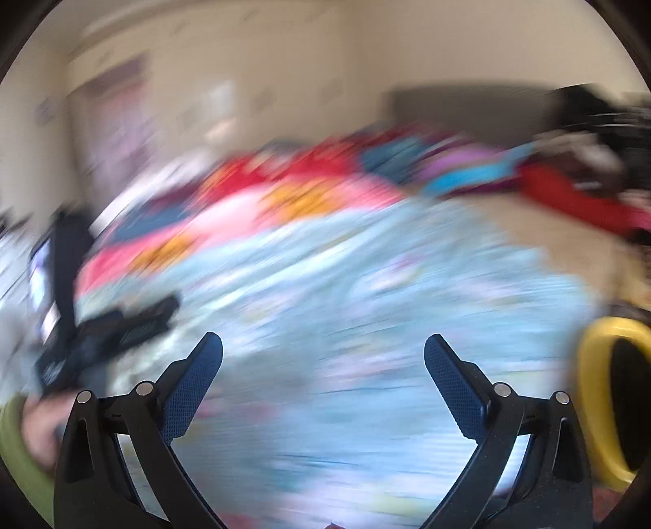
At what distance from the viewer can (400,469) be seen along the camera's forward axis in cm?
14.7

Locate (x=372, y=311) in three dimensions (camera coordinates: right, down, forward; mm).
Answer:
(64, 58, 324)

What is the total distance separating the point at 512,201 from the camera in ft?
2.090

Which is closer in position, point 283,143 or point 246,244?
point 246,244

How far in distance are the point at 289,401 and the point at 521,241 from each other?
549mm

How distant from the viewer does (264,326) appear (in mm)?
322

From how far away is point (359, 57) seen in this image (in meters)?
2.168

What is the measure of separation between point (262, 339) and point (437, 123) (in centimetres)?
194.4

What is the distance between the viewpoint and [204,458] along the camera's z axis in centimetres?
16.4

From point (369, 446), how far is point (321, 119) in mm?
3031

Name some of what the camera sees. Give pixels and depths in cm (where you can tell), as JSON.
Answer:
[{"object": "bedspread", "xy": [366, 285], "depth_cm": 37.2}, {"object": "bin", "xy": [590, 366]}]

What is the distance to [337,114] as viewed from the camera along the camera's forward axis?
2588 mm

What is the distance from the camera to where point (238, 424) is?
0.200 m

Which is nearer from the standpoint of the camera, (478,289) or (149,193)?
(478,289)

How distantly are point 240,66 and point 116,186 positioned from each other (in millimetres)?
1827

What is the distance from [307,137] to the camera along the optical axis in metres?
2.599

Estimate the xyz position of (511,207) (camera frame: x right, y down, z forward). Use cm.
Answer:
(58.5, -18.7, 60.0)

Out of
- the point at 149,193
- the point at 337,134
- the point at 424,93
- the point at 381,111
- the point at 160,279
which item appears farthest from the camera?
the point at 337,134
